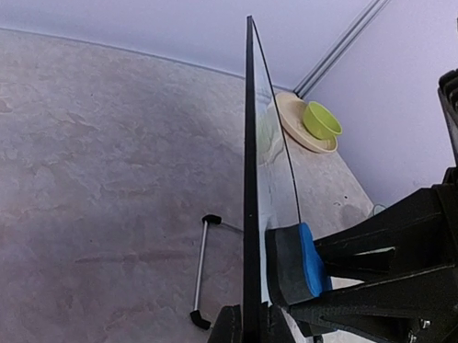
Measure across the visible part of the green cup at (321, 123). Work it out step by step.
Physical size ≈ 10.1 cm
Opposite edges: (305, 107), (334, 136)
Size in the image = √((334 − 305)² + (136 − 107)²) = 41 px
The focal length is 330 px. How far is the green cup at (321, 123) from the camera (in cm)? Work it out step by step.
Distance = focal length × physical size / size in the image = 330 × 10.1 / 41 = 81.3 cm
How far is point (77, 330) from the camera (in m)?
0.24
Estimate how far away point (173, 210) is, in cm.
40.3
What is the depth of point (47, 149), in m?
0.34
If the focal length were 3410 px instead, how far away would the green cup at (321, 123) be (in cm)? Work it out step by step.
Distance = focal length × physical size / size in the image = 3410 × 10.1 / 41 = 840.0 cm
